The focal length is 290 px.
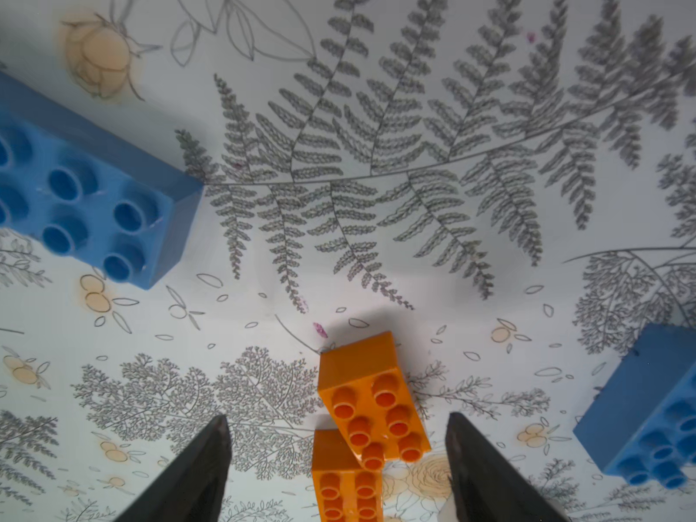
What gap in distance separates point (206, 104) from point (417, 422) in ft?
0.417

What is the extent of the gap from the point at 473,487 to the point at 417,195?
7.8 centimetres

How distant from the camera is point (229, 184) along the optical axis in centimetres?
9.4

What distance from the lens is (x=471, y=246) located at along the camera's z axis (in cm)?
10.5

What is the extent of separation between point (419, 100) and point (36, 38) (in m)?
0.106

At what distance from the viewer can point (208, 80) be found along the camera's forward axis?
0.081 metres

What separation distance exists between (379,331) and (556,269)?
68 mm

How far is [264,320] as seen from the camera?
116 millimetres

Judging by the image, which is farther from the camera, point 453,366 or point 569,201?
point 453,366

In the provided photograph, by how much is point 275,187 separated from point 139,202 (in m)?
0.038

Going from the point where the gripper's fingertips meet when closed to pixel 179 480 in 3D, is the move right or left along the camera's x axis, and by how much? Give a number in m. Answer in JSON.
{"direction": "left", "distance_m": 0.035}

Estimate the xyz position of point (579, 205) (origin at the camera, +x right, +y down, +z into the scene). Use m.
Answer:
(0.076, -0.017, 0.100)

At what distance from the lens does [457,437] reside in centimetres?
8.6

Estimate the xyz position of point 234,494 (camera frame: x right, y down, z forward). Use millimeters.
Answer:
(-67, 128, 168)

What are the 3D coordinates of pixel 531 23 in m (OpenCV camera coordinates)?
(0.048, -0.058, 0.079)

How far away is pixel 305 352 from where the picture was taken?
12.4 cm

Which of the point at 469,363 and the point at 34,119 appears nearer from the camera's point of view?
the point at 34,119

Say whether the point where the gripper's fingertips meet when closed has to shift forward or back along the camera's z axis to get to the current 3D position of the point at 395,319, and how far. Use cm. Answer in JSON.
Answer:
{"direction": "forward", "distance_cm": 2.3}

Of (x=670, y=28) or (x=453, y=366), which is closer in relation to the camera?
(x=670, y=28)

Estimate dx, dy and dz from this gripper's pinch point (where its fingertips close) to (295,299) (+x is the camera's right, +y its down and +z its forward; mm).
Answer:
(-17, -37, 18)

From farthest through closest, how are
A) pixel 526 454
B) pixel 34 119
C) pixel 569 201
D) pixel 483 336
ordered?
pixel 526 454
pixel 483 336
pixel 569 201
pixel 34 119

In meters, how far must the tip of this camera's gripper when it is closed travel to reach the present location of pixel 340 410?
0.017

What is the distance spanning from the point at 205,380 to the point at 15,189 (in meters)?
0.092

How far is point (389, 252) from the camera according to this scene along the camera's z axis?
0.105 meters

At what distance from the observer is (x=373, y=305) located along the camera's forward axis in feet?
0.376

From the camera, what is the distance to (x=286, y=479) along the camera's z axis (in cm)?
16.2

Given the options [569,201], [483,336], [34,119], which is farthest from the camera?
[483,336]
